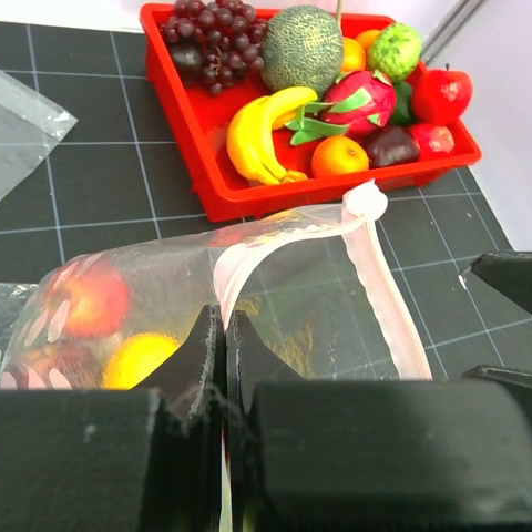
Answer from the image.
A point one quarter of the way from the dragon fruit located at <358, 105> toward the banana located at <249, 141> lies on which side of the dragon fruit located at <358, 105>, right or left?
left

A hand sweeping in sideways from the left side of the frame would come level with which one first, the banana located at <249, 141> or the dragon fruit located at <358, 105>?
the banana

